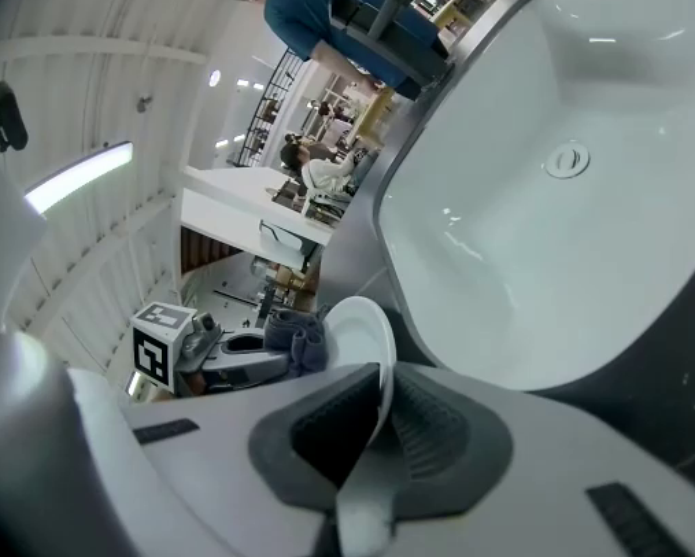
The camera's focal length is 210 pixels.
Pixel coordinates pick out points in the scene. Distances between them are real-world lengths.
Between the point at (321, 165) and the point at (299, 250), the distance is 2.3 metres.
The straight-line distance between the point at (291, 211) and the point at (306, 273) is 1.2 metres.
Looking through the camera, the point at (396, 159) is about 0.3 metres away.
Measured from the camera, the closer of the point at (457, 165) and the point at (291, 211) is the point at (457, 165).
Depth-wise, of the point at (206, 254) and the point at (321, 165), the nearer is the point at (321, 165).
